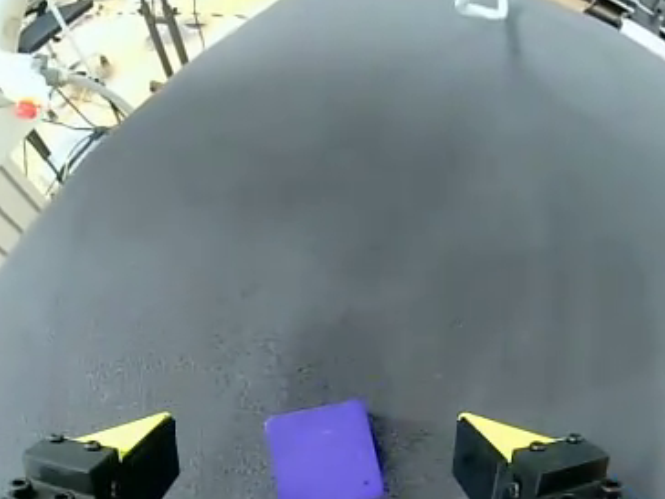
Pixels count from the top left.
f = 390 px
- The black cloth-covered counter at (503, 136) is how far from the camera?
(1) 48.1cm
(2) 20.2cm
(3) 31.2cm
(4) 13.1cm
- 2
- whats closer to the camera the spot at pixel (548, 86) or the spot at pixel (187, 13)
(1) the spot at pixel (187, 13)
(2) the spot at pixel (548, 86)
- 2
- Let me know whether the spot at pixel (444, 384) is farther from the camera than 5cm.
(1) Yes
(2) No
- 1
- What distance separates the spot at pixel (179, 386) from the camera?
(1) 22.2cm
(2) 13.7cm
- 2
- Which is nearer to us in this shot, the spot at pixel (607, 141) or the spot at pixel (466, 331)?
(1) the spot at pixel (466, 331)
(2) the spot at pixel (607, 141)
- 1
